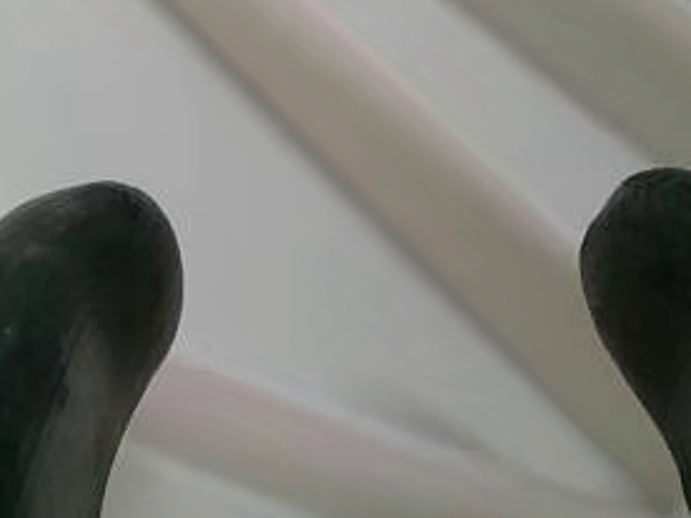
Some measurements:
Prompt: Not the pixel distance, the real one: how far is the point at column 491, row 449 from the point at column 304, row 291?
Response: 3.2 cm

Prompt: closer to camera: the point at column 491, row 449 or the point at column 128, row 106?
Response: the point at column 491, row 449

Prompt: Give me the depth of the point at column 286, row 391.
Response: 11.8 cm

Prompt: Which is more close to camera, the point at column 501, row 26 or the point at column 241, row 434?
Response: the point at column 241, row 434

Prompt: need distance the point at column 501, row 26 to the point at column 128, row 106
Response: 6.4 cm

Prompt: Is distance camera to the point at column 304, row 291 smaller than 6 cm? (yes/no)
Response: no

